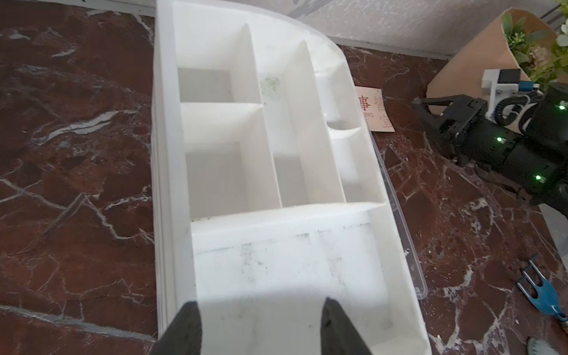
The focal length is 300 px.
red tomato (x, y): no red tomato in view
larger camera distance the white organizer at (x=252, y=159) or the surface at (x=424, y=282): the surface at (x=424, y=282)
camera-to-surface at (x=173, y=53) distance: 163 mm
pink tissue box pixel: not in this picture
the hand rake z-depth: 622 mm
